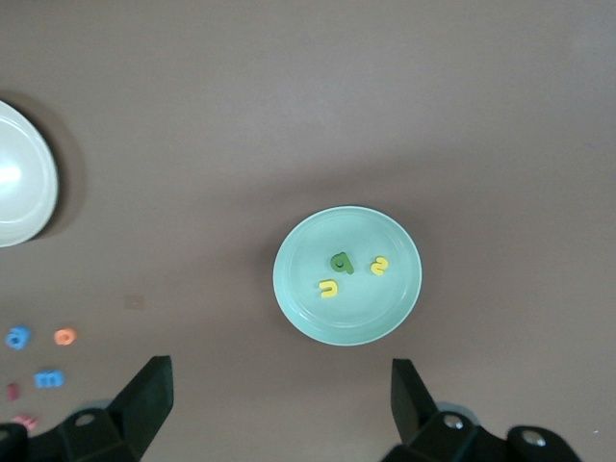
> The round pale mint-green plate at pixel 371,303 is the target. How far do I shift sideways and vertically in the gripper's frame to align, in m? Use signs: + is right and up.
0.099, -0.081
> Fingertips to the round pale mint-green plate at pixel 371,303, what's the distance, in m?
0.372
